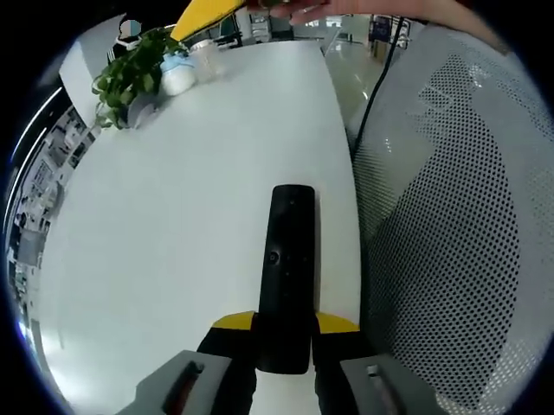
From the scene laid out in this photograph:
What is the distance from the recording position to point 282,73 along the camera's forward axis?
346 mm

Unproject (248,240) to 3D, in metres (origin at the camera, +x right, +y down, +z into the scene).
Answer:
(-0.033, 0.019, 0.160)

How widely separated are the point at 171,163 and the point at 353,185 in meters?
0.247

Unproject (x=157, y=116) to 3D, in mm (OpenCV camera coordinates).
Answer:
(-333, -271, 330)

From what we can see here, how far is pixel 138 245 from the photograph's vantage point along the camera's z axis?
0.168 metres

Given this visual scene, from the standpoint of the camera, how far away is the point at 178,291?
14.2cm

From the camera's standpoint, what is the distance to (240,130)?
0.235m

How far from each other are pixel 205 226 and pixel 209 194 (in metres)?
0.038

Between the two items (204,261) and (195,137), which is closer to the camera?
(204,261)

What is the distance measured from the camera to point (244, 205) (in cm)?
17.7

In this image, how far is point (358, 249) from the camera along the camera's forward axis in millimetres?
146

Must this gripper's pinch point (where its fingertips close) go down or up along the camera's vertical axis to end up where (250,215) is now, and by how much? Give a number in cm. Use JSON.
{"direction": "up", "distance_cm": 5.4}

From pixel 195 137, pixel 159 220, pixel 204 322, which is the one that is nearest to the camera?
pixel 204 322

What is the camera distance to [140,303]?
0.136 metres

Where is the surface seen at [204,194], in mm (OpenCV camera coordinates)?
(-91, -29, 189)

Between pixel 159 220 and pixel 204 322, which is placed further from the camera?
pixel 159 220

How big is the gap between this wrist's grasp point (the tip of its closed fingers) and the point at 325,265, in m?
0.042

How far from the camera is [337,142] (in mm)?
205

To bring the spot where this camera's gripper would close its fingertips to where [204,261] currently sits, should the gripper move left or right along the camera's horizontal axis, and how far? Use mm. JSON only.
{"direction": "left", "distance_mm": 72}

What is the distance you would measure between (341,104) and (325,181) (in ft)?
0.712

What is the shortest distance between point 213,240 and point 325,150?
0.519 feet

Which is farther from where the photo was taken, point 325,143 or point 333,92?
point 333,92

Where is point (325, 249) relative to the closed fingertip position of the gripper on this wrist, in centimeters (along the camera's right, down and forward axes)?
(3.6, -2.6, 2.5)

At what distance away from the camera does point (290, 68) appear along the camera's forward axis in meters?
0.360

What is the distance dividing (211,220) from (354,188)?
0.482 feet

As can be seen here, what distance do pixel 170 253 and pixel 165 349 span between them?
0.103 meters

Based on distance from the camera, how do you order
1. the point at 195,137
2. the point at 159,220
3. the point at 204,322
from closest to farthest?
the point at 204,322 < the point at 159,220 < the point at 195,137
